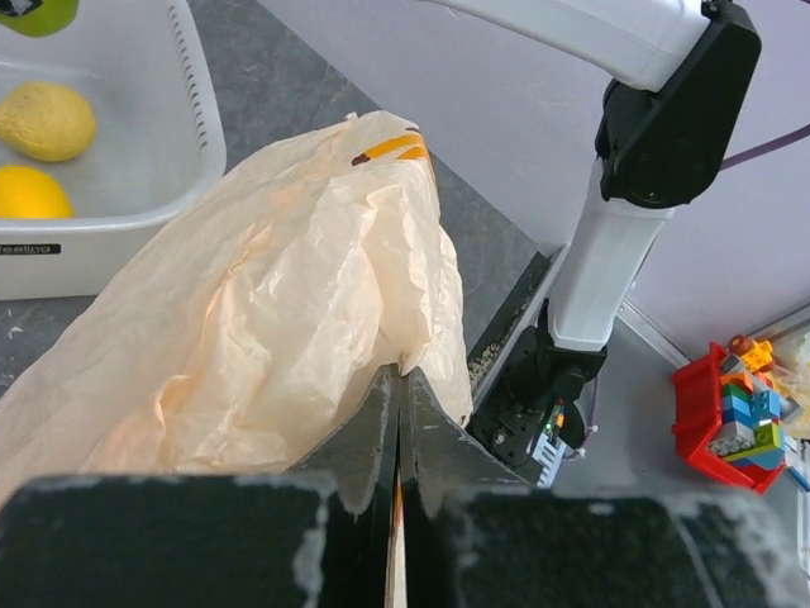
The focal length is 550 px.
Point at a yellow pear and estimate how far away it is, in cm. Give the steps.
Pixel: (42, 120)
Edge pixels: (23, 153), (43, 82)
Apparent size = √((43 − 23)² + (153 − 82)²) = 74 px
True size ≈ 6.7 cm
Distance = focal length × true size ÷ apparent size = 550 × 6.7 ÷ 74 = 49.8 cm
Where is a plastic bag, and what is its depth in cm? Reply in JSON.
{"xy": [292, 288], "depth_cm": 13.8}
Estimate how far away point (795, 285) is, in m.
0.73
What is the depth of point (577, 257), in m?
0.47
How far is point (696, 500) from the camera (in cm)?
3.2
